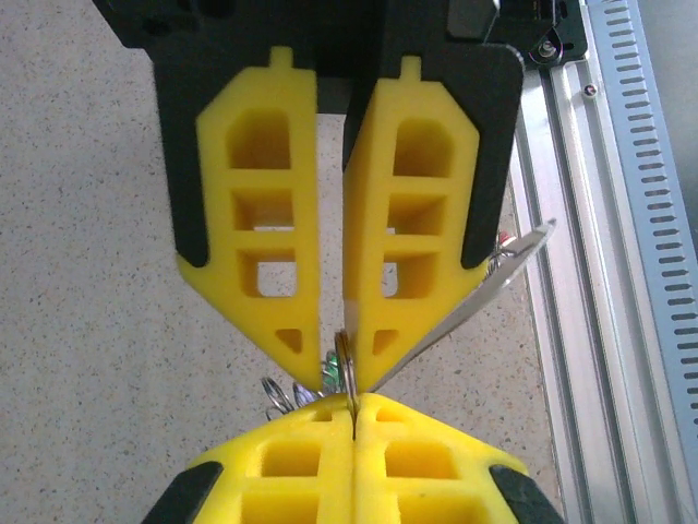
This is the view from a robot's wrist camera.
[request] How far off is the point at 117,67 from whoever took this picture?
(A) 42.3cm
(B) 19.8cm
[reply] (A)
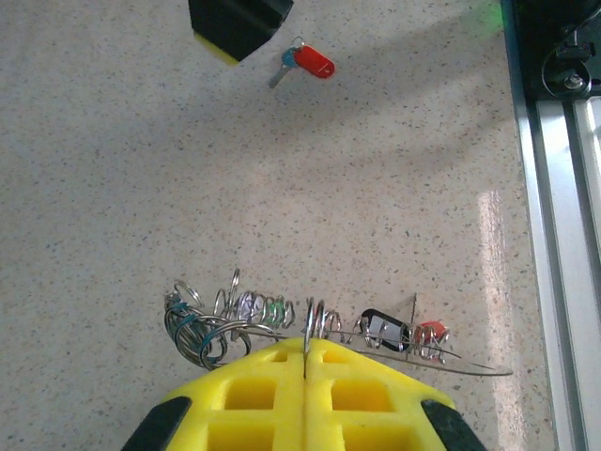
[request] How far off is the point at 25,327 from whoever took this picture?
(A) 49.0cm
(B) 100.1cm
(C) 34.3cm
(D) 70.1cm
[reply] (C)
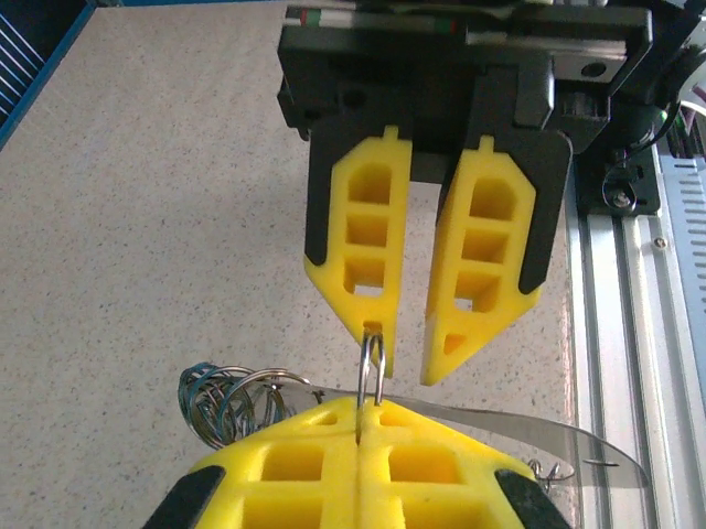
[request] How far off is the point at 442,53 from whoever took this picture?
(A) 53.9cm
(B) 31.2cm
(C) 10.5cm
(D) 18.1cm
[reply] (C)
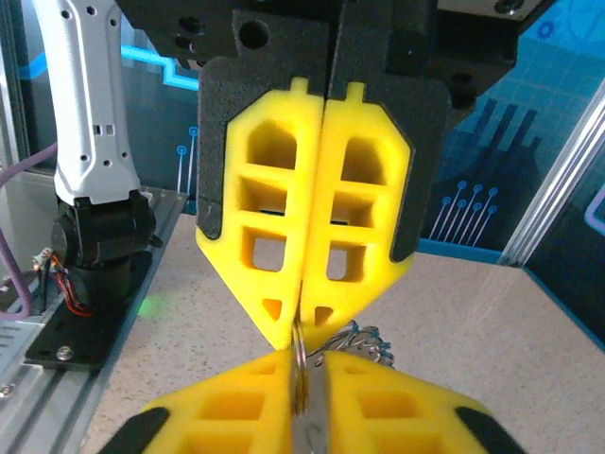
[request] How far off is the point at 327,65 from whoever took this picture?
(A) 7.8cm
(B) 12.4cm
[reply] (A)
